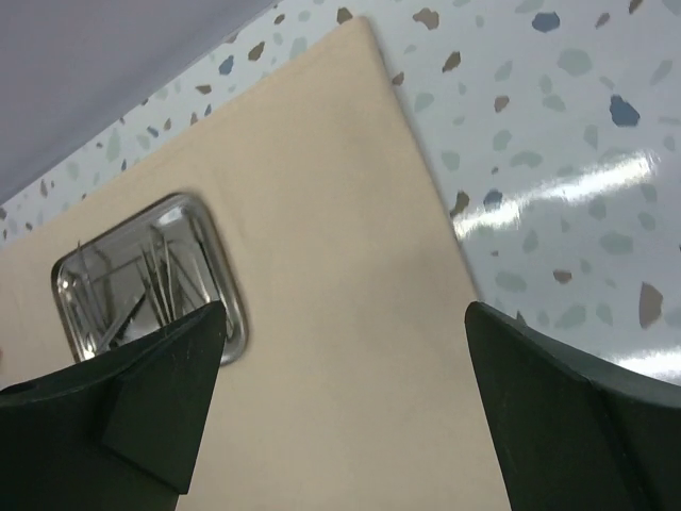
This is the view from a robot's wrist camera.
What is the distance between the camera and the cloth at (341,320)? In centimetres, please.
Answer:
33.6 cm from the camera.
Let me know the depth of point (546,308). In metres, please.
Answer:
About 0.274 m.
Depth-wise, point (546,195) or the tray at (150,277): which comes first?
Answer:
Looks like point (546,195).
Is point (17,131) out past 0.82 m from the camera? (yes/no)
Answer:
no
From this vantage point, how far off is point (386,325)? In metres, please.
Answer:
Close to 0.321 m.
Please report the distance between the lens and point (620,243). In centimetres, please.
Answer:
About 25.4 cm from the camera.
